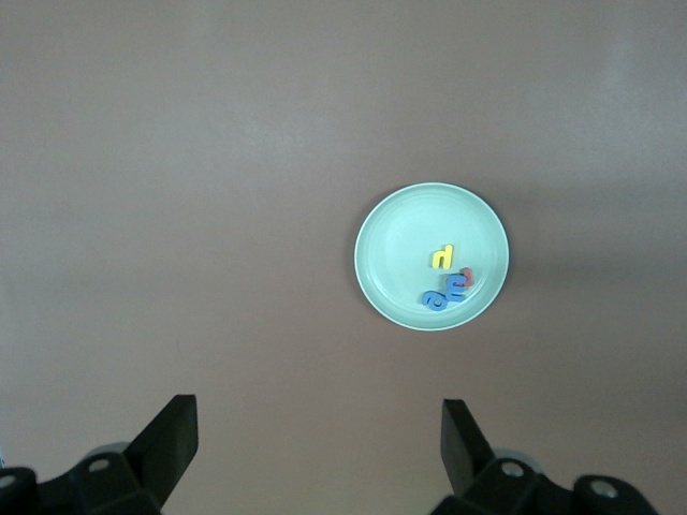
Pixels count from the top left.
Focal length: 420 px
distance camera to the round pale mint-green plate @ (425, 217) ... 0.56 m
alignment offset from the gripper's centerline to the round pale mint-green plate @ (425, 217) ... right by 0.11 m and up by 0.09 m
